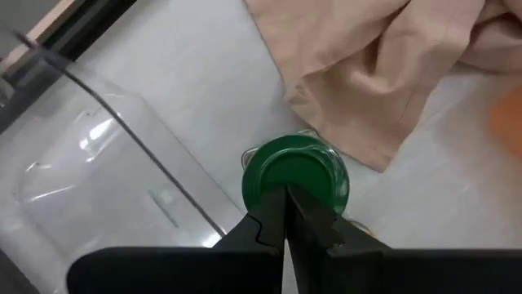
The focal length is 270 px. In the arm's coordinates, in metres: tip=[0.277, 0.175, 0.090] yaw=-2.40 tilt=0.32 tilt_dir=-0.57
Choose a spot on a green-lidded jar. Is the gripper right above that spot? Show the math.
Green-lidded jar: at (308, 167)
Spot straight below the gripper: (287, 168)
Offset right in the image ≈ 0.009 m
Offset up in the image ≈ 0.012 m
Image right, in the arm's axes = (cos(yaw), sin(yaw)) = (cos(-2.40), sin(-2.40)) = (-0.737, -0.675)
Image up, in the arm's axes = (-sin(yaw), cos(yaw)) = (0.675, -0.737)
Move = offset right × image right + offset up × image up = 0.009 × (-0.737, -0.675) + 0.012 × (0.675, -0.737) = (0.001, -0.015) m
Goal = tip + move = (0.277, 0.175) + (0.001, -0.015) = (0.278, 0.160) m
Length of the move = √(0.001² + (-0.015)²) = 0.015 m
Lined up (within 0.02 m)? 0.015 < 0.02, so yes
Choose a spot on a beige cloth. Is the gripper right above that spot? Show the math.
Beige cloth: at (391, 73)
Spot straight below the gripper: (287, 168)
Offset right in the image ≈ 0.067 m
Offset up in the image ≈ 0.065 m
Image right, in the arm's axes = (cos(yaw), sin(yaw)) = (cos(-2.40), sin(-2.40)) = (-0.737, -0.675)
Image up, in the arm's axes = (-sin(yaw), cos(yaw)) = (0.675, -0.737)
Move = offset right × image right + offset up × image up = 0.067 × (-0.737, -0.675) + 0.065 × (0.675, -0.737) = (-0.006, -0.093) m
Goal = tip + move = (0.277, 0.175) + (-0.006, -0.093) = (0.271, 0.082) m
Length of the move = √((-0.006)² + (-0.093)²) = 0.093 m
Lined up (within 0.02 m)? 0.093 ≥ 0.02, so no
